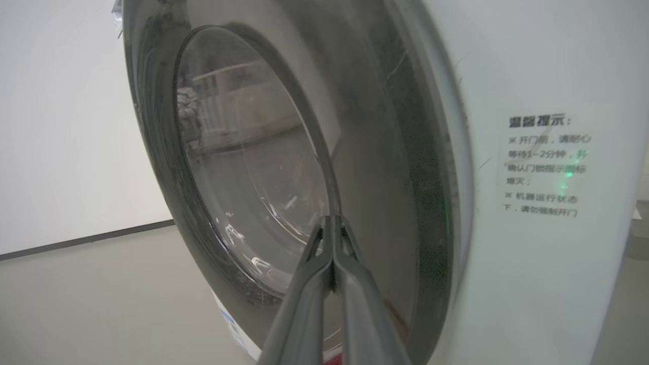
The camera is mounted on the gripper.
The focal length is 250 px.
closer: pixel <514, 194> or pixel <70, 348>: Pixel <514, 194>.
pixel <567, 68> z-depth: 3.3 inches.
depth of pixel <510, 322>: 4.9 inches.
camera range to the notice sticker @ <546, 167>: 3.8 inches.
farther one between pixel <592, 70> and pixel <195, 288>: Pixel <195, 288>.
